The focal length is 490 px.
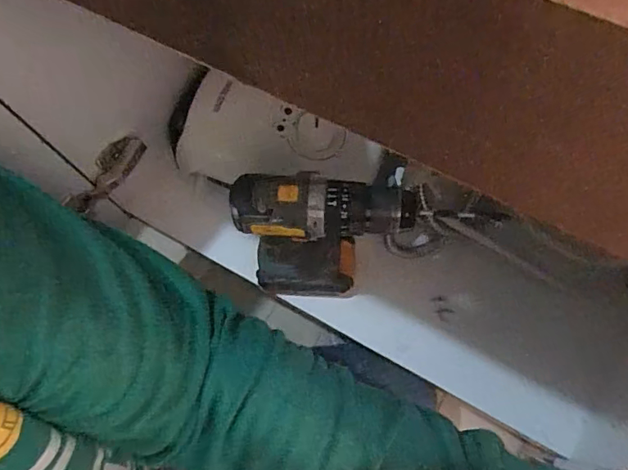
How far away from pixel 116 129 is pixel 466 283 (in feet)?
1.50

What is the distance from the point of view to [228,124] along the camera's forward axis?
0.61m

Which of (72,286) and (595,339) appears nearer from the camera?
(72,286)

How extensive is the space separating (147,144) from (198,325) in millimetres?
398

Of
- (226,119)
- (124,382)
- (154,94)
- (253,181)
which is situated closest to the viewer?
(124,382)

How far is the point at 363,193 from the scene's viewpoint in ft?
1.39

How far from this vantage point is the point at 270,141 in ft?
2.01

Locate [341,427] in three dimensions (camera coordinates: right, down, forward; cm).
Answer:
(1.5, 10.5, 27.1)

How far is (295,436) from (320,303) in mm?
360

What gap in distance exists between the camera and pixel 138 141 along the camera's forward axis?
609 millimetres

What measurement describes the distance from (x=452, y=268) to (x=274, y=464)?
15.51 inches

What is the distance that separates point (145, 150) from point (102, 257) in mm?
413

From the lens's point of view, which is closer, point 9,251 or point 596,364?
point 9,251

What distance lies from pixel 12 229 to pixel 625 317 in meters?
0.59

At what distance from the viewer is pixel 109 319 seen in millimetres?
243

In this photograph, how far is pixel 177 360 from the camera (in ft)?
0.88

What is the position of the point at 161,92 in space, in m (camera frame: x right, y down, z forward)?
(-0.172, -0.162, 0.557)

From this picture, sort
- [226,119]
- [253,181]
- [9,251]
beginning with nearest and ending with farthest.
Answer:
[9,251] < [253,181] < [226,119]

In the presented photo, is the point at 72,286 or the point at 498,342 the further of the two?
the point at 498,342

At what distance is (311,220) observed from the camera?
1.390ft

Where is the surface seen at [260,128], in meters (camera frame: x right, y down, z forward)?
(-0.066, -0.132, 0.606)

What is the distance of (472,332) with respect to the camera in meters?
0.62

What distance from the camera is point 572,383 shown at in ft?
1.94
